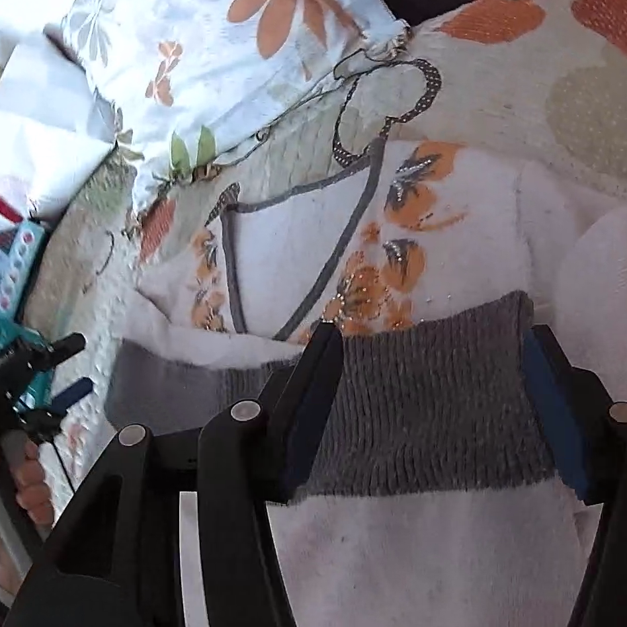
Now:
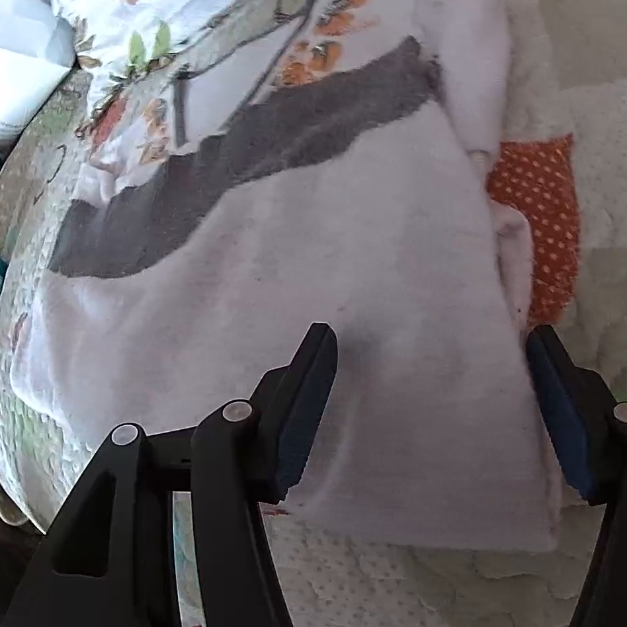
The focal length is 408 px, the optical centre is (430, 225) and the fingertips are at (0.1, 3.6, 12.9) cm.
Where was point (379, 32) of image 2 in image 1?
[470, 238]
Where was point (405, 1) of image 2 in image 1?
[503, 192]
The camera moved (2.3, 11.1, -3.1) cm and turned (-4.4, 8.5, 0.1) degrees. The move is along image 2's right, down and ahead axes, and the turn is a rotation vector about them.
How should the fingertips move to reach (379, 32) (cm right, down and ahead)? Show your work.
Match in image 1: (470, 238)
Lens distortion: too large to triangulate
Estimated depth ≈ 22.8 cm
Right of the camera ≈ -3.1 cm
Down from the camera ≈ -11.8 cm
From the fingertips = (right, down, depth) - fingertips = (-3.1, -11.8, 22.8) - (0.1, 3.6, 12.9) = (-3.2, -15.4, 9.9) cm
If I closed now, would that point be between the fingertips? no
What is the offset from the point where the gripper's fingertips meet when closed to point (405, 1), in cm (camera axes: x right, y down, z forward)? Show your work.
Match in image 1: (503, 192)
Lens distortion: too large to triangulate
Estimated depth ≈ 23.7 cm
Right of the camera ≈ -1.6 cm
Down from the camera ≈ -14.6 cm
From the fingertips = (right, down, depth) - fingertips = (-1.6, -14.6, 23.7) - (0.1, 3.6, 12.9) = (-1.7, -18.2, 10.8) cm
If I closed now, would that point be between the fingertips? no
